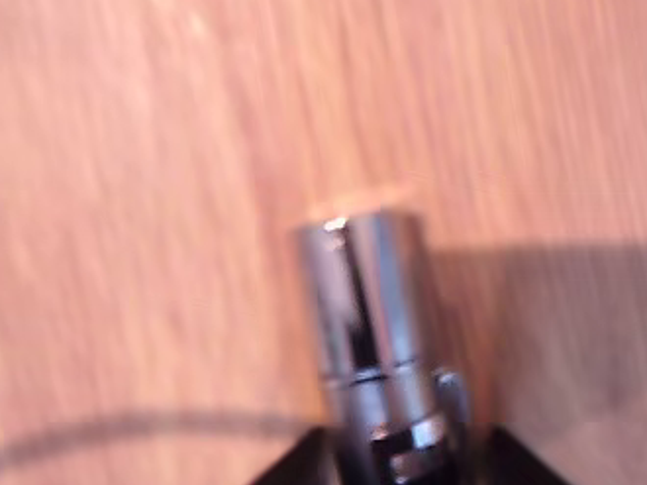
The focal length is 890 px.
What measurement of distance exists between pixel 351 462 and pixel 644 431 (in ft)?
0.148

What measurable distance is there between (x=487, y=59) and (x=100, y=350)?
7.2 centimetres

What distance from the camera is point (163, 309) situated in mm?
137

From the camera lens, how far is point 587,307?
13.0 cm

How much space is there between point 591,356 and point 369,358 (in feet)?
0.116

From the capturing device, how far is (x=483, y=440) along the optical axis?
0.132 m

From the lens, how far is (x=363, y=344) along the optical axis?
0.120 metres

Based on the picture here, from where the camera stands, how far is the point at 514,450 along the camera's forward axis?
0.389 feet

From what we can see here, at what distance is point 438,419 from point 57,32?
0.078 m

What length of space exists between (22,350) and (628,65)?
10.0 centimetres

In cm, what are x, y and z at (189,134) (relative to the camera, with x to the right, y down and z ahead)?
(-2.0, -1.6, 13.4)

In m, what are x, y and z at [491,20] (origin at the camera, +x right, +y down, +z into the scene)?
(0.024, -0.032, 0.127)

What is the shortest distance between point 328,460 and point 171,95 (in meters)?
0.057

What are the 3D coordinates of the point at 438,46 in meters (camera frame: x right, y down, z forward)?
(0.017, -0.028, 0.128)

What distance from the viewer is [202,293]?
13.6 cm

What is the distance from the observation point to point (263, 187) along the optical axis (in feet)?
0.437

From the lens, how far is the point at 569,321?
13.0 centimetres

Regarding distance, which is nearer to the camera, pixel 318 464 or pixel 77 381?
pixel 318 464

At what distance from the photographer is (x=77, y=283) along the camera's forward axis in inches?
5.43
